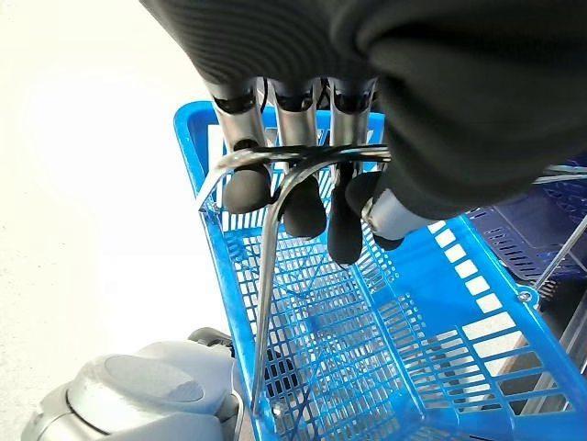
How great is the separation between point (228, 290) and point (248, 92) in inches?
6.42

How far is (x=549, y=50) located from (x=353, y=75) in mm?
48

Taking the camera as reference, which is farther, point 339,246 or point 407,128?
point 339,246

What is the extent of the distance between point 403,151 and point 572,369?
0.334 metres

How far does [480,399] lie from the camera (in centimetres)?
35.6

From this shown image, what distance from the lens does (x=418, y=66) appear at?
0.167 ft

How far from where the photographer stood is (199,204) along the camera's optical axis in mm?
167

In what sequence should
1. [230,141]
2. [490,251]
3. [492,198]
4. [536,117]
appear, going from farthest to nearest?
[490,251] > [230,141] > [492,198] > [536,117]

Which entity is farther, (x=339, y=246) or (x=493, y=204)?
(x=339, y=246)

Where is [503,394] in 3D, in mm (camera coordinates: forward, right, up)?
(356, 252, -195)

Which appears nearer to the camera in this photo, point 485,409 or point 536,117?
point 536,117

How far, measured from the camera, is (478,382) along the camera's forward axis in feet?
1.148

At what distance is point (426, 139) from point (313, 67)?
0.119 ft

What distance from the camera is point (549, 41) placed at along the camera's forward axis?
0.042 m

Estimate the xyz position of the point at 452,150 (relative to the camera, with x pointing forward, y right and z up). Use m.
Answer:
(0.060, 0.032, 0.018)

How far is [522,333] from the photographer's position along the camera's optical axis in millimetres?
298

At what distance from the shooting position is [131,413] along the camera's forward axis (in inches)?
6.38

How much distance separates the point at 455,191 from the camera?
69mm

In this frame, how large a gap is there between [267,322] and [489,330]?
1.049 ft

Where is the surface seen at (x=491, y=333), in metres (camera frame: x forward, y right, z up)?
(0.333, 0.221, -0.112)

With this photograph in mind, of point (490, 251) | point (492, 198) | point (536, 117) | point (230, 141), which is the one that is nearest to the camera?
point (536, 117)

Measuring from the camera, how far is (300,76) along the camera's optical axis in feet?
0.264

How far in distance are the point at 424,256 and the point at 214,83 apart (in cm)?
37.5
